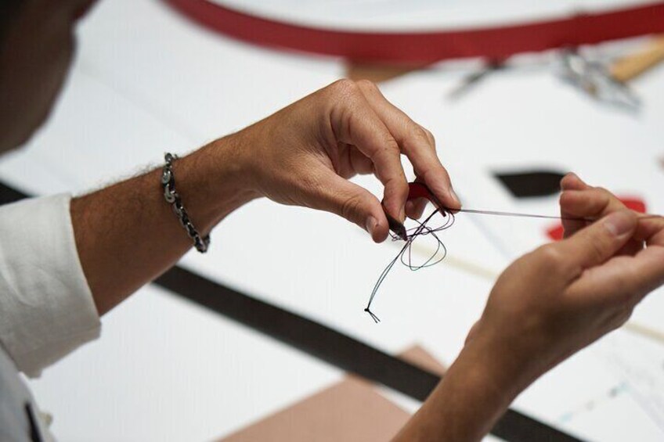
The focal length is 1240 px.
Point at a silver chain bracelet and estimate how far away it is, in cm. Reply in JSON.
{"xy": [178, 205], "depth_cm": 81.4}
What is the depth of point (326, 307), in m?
1.015
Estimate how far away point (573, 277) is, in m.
0.631
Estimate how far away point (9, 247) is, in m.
0.782
